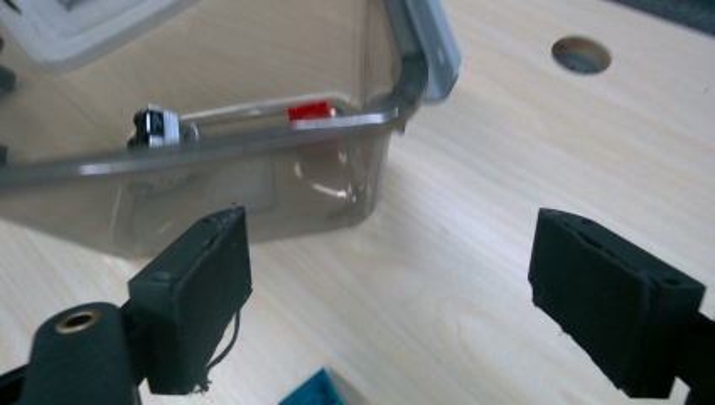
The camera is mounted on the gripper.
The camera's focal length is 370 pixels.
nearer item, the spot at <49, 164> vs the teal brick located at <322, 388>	the spot at <49, 164>
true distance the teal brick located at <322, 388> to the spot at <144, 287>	6.4 inches
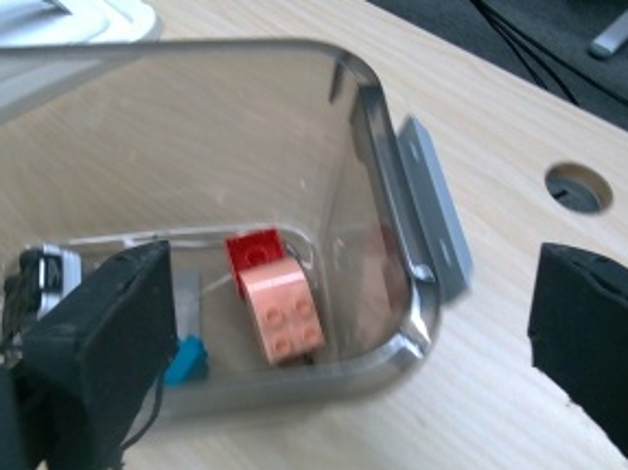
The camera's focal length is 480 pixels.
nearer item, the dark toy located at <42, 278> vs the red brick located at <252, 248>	the dark toy
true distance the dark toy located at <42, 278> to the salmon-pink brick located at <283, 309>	4.6 inches
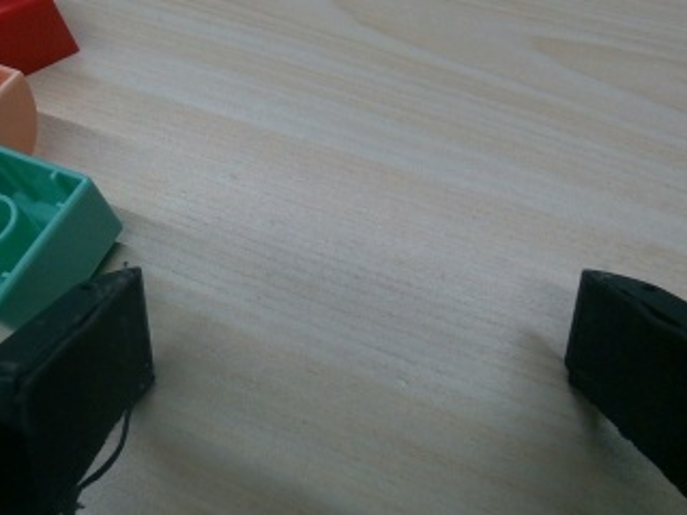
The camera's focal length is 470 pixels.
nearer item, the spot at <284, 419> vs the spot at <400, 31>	the spot at <284, 419>
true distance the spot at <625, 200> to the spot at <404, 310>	2.6 inches
